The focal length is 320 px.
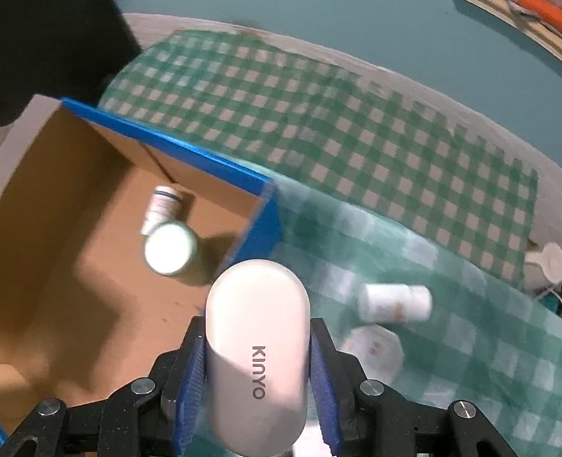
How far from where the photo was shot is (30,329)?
0.907 ft

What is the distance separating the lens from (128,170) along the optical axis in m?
0.325

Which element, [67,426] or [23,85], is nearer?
[67,426]

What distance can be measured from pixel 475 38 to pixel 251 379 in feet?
2.319

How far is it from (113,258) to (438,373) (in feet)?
1.116

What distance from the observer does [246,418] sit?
9.1 centimetres

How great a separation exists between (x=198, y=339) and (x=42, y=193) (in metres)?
0.272

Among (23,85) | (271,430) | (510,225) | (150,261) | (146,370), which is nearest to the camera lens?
(271,430)

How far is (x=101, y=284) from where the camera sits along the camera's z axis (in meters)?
0.289

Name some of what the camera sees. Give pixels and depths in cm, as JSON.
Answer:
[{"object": "green checked cloth", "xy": [372, 145], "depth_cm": 69.5}, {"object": "white rounded KINYO case", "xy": [256, 351], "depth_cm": 9.6}, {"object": "tin", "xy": [169, 248], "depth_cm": 23.0}, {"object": "white card", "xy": [316, 449], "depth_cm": 21.2}, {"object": "white pill bottle", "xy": [396, 301], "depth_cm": 24.1}]

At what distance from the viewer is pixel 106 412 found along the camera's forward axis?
0.188 ft

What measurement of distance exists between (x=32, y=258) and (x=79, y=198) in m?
0.086

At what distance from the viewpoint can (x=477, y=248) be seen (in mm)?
616

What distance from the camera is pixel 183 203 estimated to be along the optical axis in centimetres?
30.9

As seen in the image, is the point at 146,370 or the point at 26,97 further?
the point at 26,97

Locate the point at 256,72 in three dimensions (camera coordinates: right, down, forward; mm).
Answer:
(-59, -419, 786)

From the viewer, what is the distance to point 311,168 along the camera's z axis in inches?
26.48

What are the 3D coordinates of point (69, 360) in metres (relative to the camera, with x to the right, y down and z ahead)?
(-0.225, 0.140, 0.265)
